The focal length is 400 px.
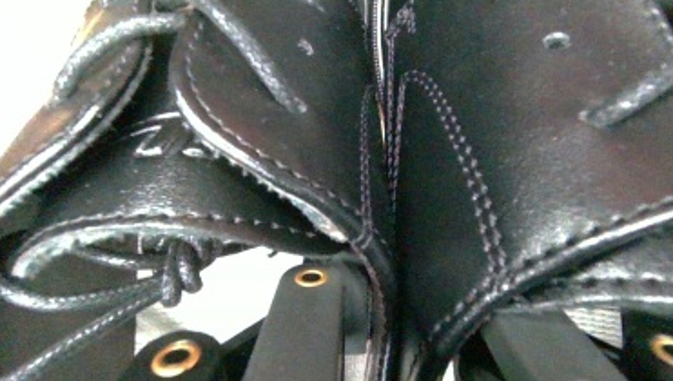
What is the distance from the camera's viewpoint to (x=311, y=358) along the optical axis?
0.056m

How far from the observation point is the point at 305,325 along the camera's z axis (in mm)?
62

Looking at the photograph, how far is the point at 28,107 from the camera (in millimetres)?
359

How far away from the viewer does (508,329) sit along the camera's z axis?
0.059 m

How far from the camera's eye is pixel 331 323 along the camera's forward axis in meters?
0.063

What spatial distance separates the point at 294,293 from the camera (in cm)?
7.0

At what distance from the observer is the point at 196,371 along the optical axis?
0.057m

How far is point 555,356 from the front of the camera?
0.175 feet
